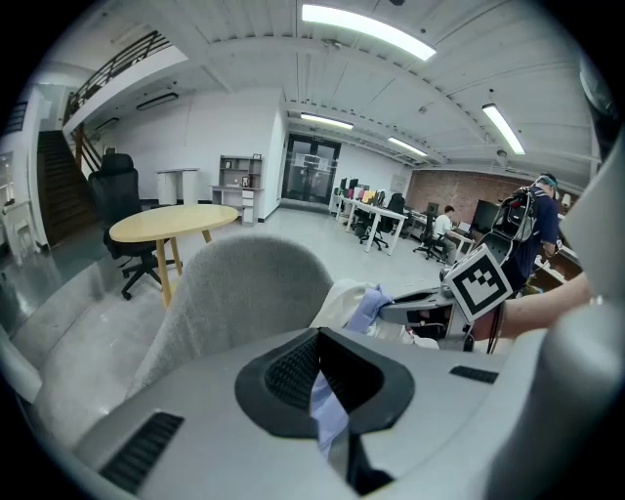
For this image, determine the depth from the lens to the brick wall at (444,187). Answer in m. About 3.4m.
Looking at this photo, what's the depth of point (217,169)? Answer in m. About 2.4m.
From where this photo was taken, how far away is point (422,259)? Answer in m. About 2.8m.
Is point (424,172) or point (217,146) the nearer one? Point (217,146).
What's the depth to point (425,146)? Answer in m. About 3.0m.
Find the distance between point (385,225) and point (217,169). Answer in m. About 3.5m.
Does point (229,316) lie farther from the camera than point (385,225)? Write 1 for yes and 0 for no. 0
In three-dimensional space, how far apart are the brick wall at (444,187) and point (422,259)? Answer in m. About 2.7m.
